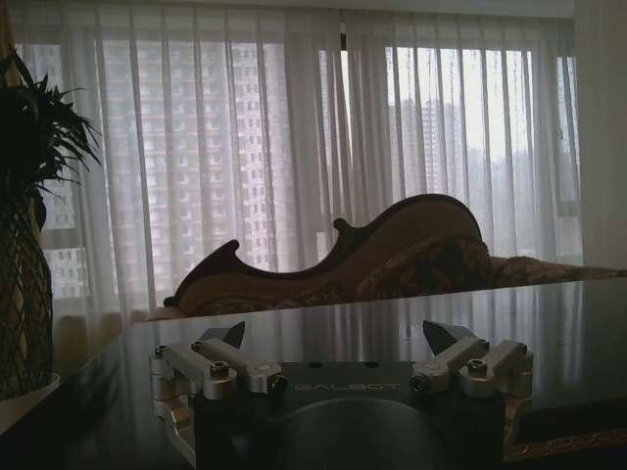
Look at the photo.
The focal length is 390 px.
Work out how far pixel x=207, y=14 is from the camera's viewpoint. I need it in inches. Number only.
94.3
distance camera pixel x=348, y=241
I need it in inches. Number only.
78.7
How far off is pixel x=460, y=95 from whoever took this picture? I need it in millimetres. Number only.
2745
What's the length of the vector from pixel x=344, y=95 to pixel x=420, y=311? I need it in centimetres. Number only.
225.6
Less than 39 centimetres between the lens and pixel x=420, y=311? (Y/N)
N
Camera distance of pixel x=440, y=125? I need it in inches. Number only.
107.3
